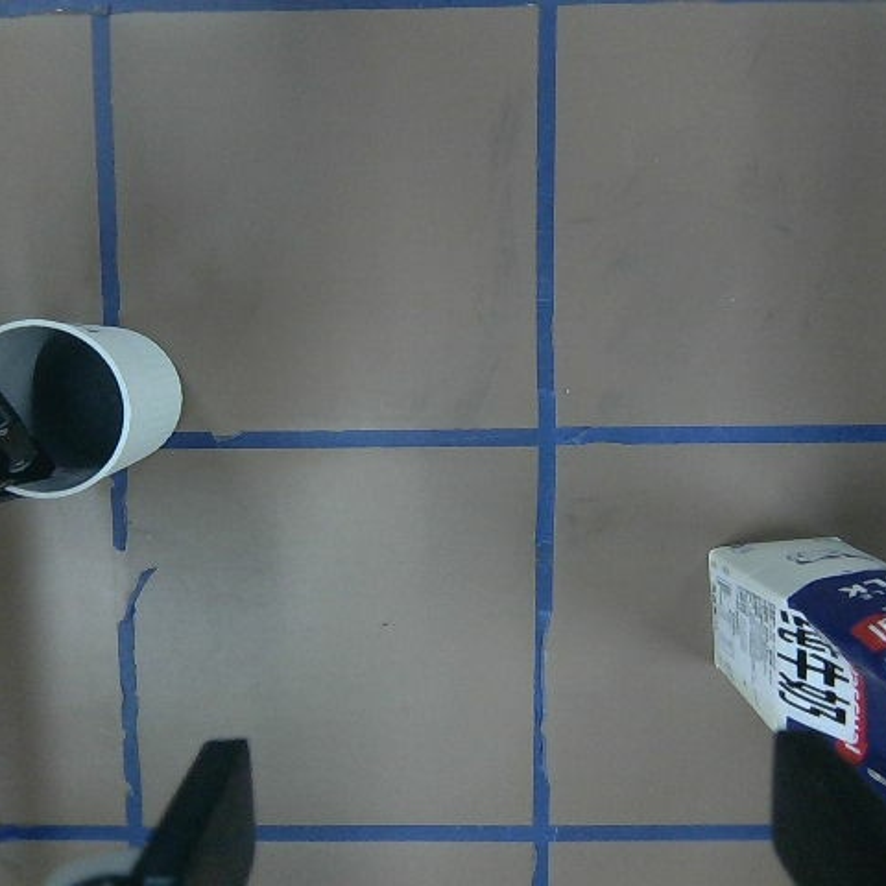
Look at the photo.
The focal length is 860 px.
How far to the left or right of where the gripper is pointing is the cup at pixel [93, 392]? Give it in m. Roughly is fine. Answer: left: 0.21
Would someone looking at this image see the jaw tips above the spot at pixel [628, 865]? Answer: yes
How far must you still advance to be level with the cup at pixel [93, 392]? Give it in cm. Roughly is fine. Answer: 33
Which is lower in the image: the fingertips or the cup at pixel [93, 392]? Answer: the fingertips
